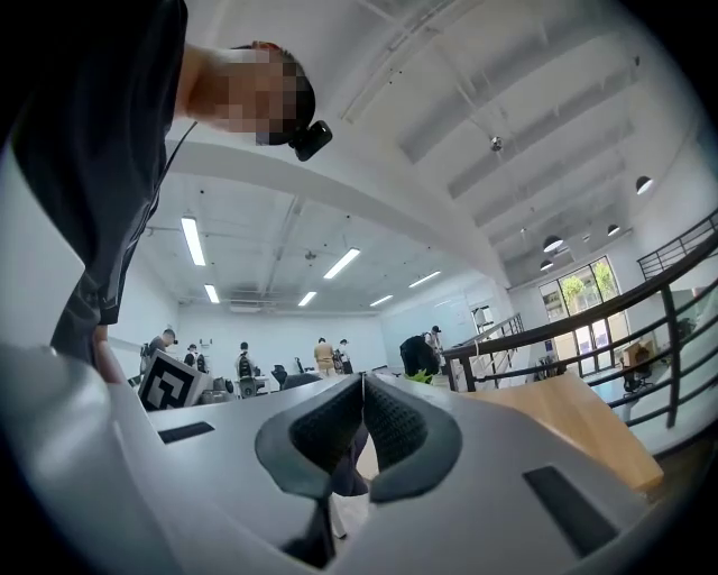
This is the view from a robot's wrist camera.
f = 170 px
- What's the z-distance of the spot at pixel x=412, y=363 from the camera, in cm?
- 238.0 cm
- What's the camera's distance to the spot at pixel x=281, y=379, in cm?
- 359.6 cm
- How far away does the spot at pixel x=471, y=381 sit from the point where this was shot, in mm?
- 978 mm
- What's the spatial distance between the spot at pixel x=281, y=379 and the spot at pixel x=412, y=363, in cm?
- 313.6 cm
